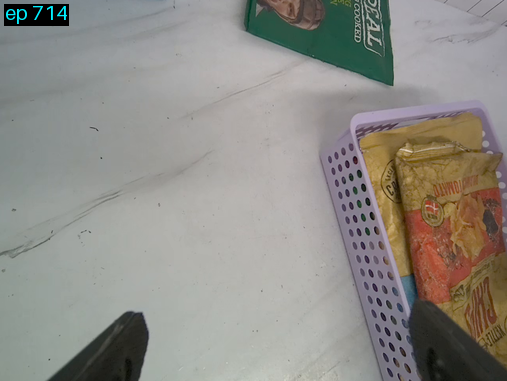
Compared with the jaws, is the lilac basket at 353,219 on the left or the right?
Right
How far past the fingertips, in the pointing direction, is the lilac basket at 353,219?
Roughly 18.6cm
